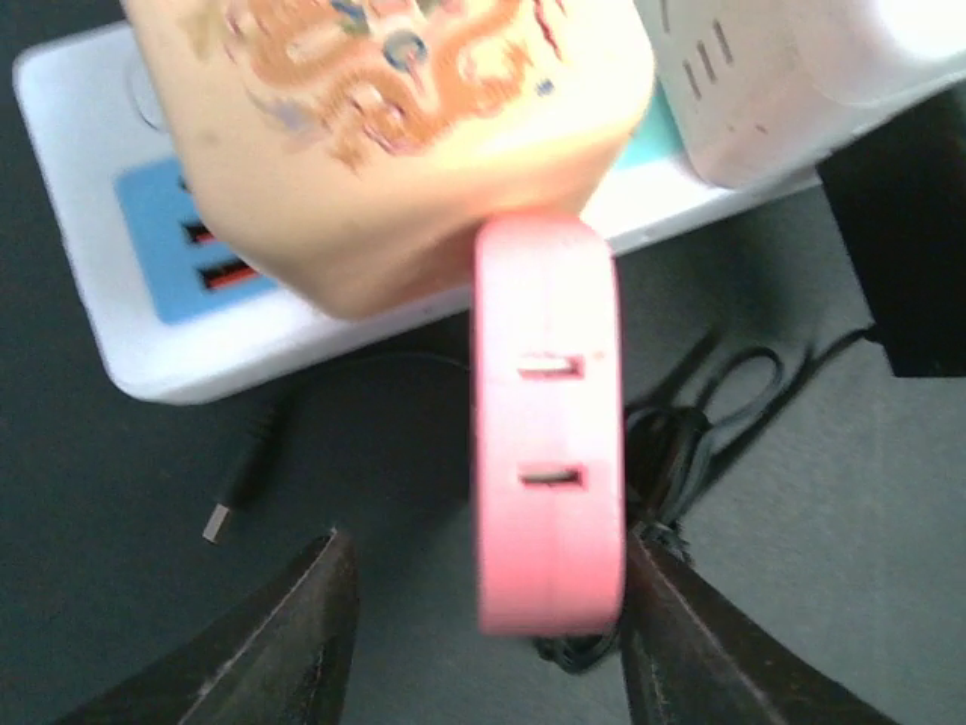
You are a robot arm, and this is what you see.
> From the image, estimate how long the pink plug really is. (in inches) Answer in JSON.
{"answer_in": 2.1}
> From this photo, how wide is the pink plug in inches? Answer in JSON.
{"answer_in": 0.7}
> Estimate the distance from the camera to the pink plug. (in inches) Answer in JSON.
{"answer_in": 2.8}
